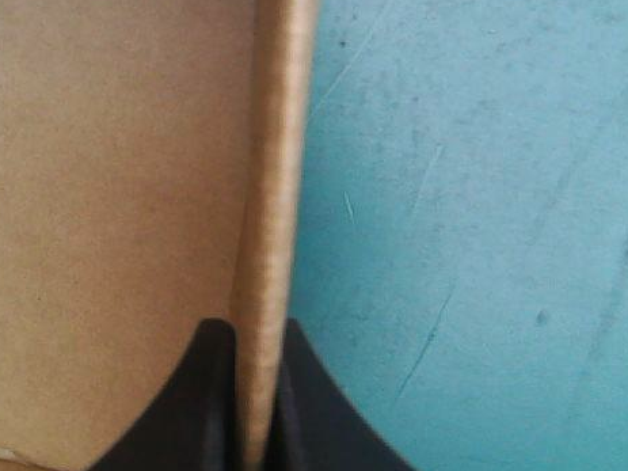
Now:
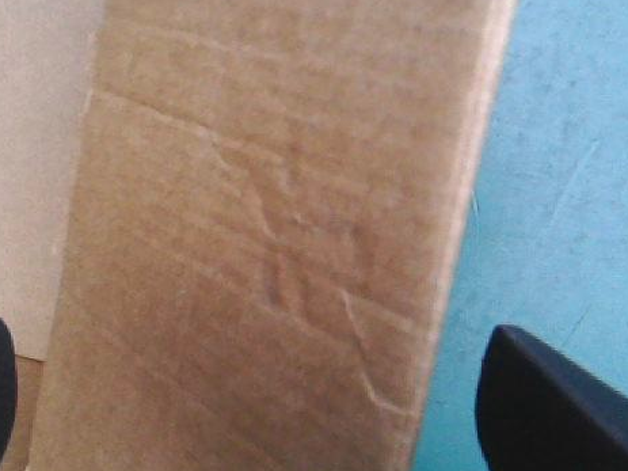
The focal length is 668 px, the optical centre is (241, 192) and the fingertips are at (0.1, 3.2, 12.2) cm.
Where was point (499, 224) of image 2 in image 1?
[371, 222]
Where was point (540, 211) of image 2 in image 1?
[402, 207]
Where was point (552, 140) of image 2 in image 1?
[405, 147]
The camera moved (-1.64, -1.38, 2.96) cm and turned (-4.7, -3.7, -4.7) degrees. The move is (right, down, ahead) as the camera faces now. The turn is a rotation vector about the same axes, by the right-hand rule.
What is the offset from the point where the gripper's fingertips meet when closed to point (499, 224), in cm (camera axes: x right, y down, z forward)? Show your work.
In image 1: (371, 222)
Lens distortion: small
Corrected for the turn = (371, 222) rotated by (4.7, 3.7, 4.7) degrees = (416, 180)
Parallax in x = 416 - 499 = -83 px
Pixels from centre = 416 - 241 = 175 px
Depth = (focal length * move right - pixels from centre * move ahead) / parallax = (668 * (-1.64) - 175 * 2.96) / (-83) = (-1095.52 - 518) / (-83) = -1613.52 / (-83) = 19.4 cm
Right of the camera = (x - centre x) * depth / focal length = (499 - 241) * 19.4 / 668 = 7.5 cm
Down from the camera = (y - centre y) * depth / focal length = (224 - 192) * 19.4 / 668 = 0.9 cm
Offset = (right, down, depth) - fingertips = (7.5, 0.9, 19.4) - (0.1, 3.2, 12.2) = (7.4, -2.3, 7.2) cm
Between the fingers? no
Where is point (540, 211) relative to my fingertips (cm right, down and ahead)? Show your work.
In image 1: (402, 207)
Lens distortion: small
Corrected for the turn = (402, 207) rotated by (4.7, 3.7, 4.7) degrees = (449, 167)
Parallax in x = 449 - 540 = -91 px
Pixels from centre = 449 - 241 = 208 px
Depth = (focal length * move right - pixels from centre * move ahead) / parallax = (668 * (-1.64) - 208 * 2.96) / (-91) = (-1095.52 - 615.68) / (-91) = -1711.2 / (-91) = 18.8 cm
Right of the camera = (x - centre x) * depth / focal length = (540 - 241) * 18.8 / 668 = 8.4 cm
Down from the camera = (y - centre y) * depth / focal length = (211 - 192) * 18.8 / 668 = 0.5 cm
Offset = (right, down, depth) - fingertips = (8.4, 0.5, 18.8) - (0.1, 3.2, 12.2) = (8.3, -2.7, 6.6) cm
Between the fingers? no
